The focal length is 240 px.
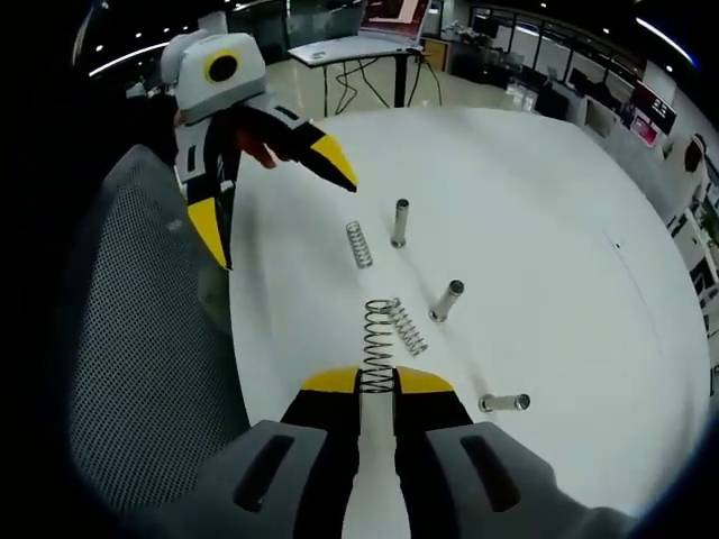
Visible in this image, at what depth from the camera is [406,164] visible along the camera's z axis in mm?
330

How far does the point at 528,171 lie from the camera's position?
339mm

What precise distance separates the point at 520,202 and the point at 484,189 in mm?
60

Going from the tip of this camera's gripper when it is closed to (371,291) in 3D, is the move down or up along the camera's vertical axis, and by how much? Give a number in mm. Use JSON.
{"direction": "up", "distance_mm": 38}

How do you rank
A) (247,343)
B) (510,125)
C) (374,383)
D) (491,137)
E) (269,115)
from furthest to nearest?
(510,125) > (491,137) > (247,343) > (269,115) > (374,383)

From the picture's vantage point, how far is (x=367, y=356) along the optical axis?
0.189 m

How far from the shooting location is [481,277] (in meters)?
0.226

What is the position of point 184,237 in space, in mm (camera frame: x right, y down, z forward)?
(-205, -32, 207)

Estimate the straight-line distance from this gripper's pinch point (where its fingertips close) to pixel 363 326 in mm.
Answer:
79

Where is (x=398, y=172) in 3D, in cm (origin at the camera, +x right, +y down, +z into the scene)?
(4.3, -13.4, 32.0)

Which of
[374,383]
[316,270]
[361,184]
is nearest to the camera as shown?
[374,383]

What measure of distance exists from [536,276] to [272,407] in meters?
0.301

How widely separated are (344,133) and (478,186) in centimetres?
25.9

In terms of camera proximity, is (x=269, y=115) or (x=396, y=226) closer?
(x=269, y=115)

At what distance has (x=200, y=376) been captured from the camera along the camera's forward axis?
164 millimetres

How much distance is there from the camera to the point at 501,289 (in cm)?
21.8

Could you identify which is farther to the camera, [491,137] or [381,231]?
[491,137]

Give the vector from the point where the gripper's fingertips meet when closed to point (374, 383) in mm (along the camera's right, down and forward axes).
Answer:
(-1, 1, -10)

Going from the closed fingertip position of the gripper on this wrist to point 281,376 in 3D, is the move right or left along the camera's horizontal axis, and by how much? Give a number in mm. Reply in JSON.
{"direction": "left", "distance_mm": 79}

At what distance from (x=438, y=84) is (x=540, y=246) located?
3.700 meters

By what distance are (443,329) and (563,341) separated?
5.68 inches

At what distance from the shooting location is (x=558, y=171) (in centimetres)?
35.2

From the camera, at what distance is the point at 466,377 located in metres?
0.174

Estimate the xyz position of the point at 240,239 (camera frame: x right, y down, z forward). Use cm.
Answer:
(-15.7, -3.3, 26.3)

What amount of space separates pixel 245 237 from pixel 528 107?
471.3 cm

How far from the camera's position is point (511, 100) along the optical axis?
275.9cm

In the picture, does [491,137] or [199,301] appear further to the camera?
[491,137]
